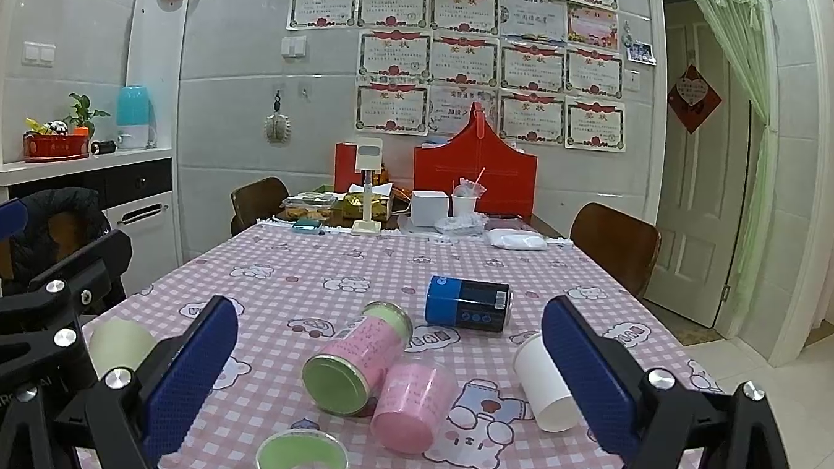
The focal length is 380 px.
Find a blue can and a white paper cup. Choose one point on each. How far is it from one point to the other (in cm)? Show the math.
Blue can: at (467, 296), depth ≈ 47.6 cm
White paper cup: at (544, 382), depth ≈ 29.7 cm
Offset across the image ≈ 5.6 cm
Depth offset = 47.6 − 29.7 = 17.9 cm
Distance = √(offset across the image² + depth offset²) = √(5.6² + 17.9²) = 18.8 cm
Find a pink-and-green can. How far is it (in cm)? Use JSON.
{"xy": [356, 361], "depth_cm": 31.2}
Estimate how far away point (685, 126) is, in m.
1.81
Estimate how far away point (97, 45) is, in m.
1.24
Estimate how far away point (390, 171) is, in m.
1.46
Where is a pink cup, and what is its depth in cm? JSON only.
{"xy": [412, 407], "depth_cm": 26.2}
